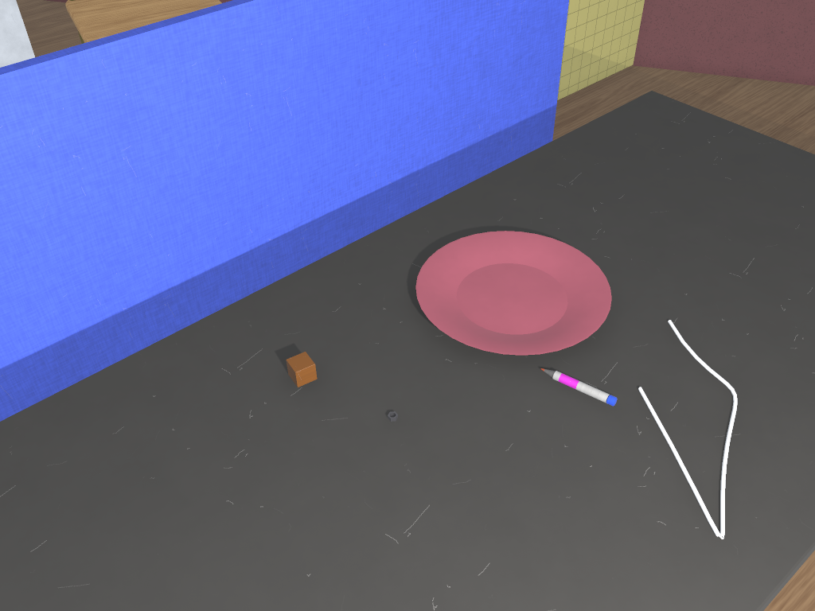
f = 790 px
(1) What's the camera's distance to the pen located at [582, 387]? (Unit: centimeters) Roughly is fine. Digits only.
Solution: 87
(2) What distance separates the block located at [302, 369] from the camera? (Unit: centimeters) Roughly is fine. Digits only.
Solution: 88
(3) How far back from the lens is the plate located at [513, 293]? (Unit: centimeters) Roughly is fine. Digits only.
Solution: 101
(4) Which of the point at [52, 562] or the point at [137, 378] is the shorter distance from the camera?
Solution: point at [52, 562]
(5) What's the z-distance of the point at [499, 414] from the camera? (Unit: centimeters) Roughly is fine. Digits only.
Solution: 86
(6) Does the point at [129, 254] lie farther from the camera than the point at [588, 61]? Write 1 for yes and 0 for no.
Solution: 0
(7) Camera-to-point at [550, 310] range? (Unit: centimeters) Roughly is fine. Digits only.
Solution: 98
